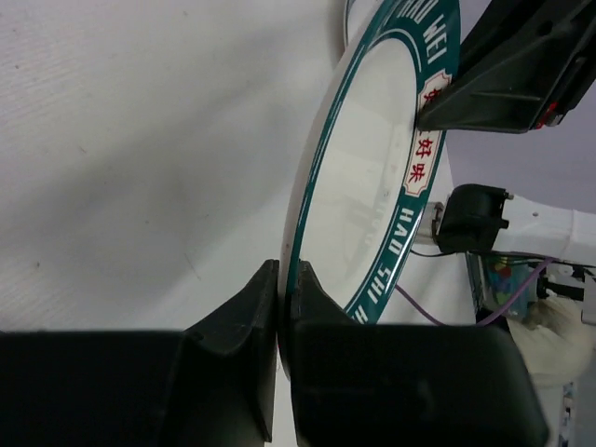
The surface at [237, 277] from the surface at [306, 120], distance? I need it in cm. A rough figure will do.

Approx. 20 cm.

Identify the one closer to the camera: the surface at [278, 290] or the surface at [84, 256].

The surface at [278, 290].

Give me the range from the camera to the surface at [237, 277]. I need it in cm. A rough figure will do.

Approx. 35 cm.

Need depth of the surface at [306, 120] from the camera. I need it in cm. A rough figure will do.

Approx. 42 cm.

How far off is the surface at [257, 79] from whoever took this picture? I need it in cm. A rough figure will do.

Approx. 36 cm.

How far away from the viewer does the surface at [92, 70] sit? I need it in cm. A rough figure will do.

Approx. 24 cm.

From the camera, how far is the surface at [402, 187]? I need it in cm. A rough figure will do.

Approx. 25 cm.

